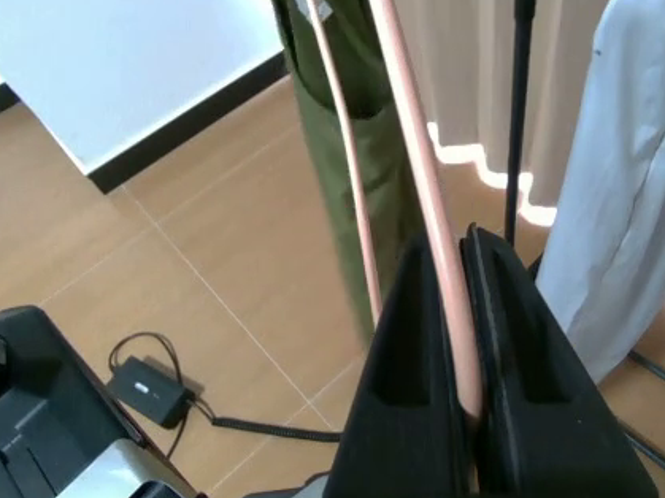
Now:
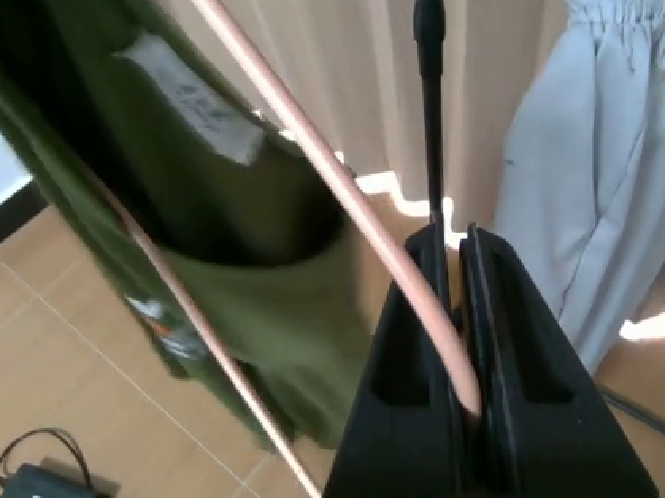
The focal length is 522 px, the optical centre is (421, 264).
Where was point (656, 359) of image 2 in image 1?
out of view
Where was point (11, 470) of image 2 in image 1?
[120, 360]
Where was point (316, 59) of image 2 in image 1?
[423, 27]
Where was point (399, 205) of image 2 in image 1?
[482, 175]
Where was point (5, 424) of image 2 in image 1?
[119, 324]
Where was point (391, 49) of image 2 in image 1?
[492, 18]
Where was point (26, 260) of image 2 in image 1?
[150, 193]
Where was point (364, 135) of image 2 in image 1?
[457, 104]
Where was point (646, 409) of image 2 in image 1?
out of view
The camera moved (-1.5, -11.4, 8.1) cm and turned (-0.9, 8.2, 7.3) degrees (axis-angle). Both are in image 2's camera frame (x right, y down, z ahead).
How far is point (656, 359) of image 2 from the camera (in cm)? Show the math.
Match in image 1: out of view, so can't triangulate
Depth ≈ 108.1 cm
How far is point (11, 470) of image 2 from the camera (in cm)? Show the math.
Match in image 1: (120, 360)
Lens distortion: too large to triangulate
Depth ≈ 112.9 cm
